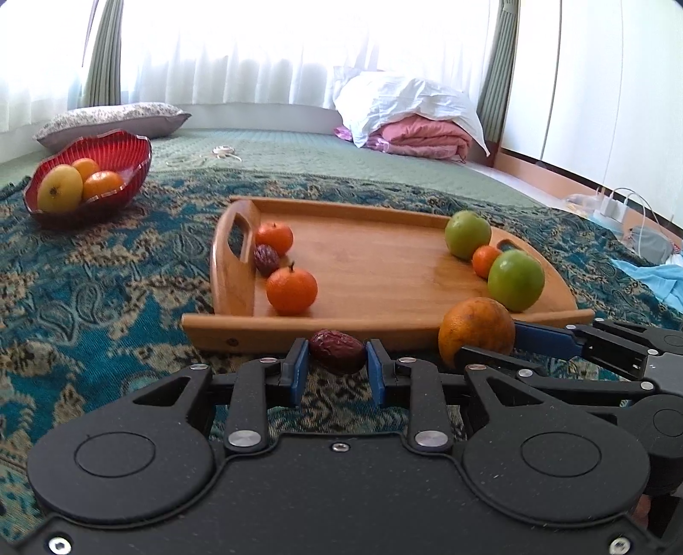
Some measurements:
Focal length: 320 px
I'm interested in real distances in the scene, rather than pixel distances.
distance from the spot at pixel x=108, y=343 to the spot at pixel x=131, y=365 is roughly 3.3 cm
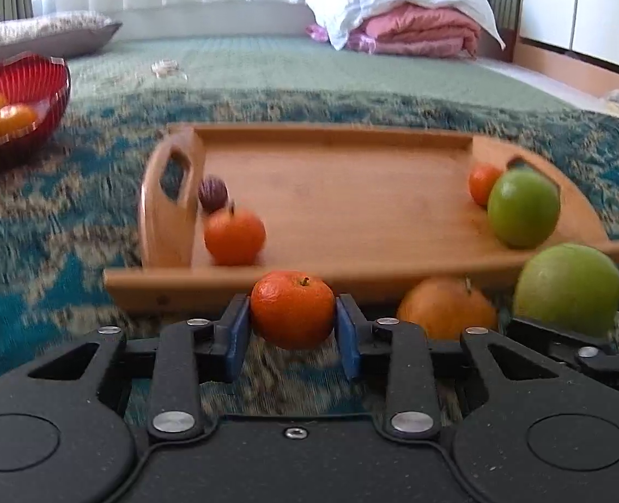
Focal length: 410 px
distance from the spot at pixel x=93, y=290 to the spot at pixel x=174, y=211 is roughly 7.7 cm
